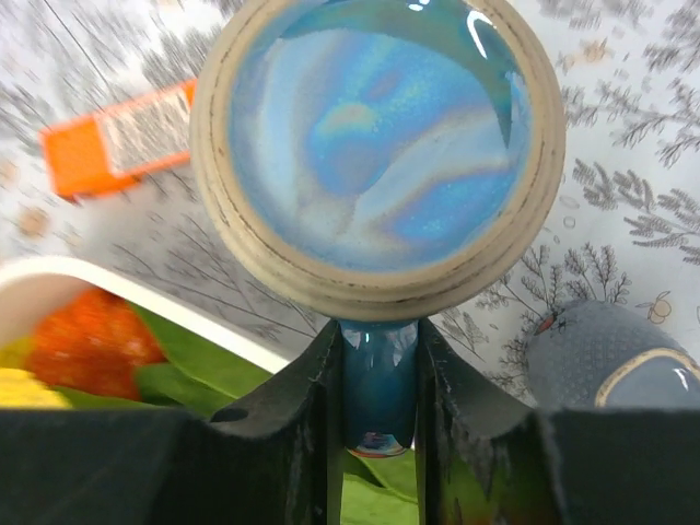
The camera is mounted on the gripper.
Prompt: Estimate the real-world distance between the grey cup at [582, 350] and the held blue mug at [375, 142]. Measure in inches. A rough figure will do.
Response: 6 in

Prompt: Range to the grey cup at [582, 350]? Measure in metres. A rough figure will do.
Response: 0.19 m

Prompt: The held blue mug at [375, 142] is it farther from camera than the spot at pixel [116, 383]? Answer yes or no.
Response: no

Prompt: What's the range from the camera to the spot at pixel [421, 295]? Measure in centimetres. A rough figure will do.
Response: 10 cm

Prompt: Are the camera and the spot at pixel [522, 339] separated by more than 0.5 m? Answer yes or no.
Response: no

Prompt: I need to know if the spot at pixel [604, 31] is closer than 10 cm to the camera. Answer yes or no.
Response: no

